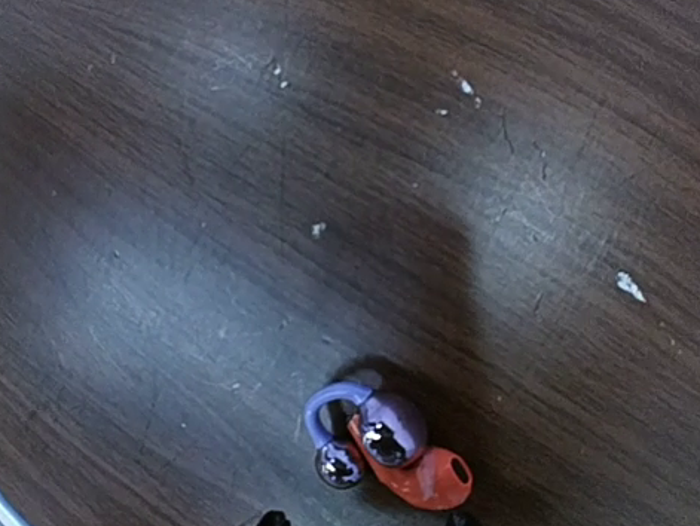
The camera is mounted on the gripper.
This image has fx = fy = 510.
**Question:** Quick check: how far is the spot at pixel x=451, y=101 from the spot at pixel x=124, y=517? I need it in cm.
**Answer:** 15.7 centimeters

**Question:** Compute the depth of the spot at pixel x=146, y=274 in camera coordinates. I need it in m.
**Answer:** 0.133 meters

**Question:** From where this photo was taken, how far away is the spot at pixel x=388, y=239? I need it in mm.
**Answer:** 119 millimeters

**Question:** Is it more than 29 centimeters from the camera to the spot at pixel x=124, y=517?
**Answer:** no

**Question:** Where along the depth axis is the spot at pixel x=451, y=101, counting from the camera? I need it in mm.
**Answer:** 115 millimeters

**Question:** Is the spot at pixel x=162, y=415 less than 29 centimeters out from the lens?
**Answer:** yes

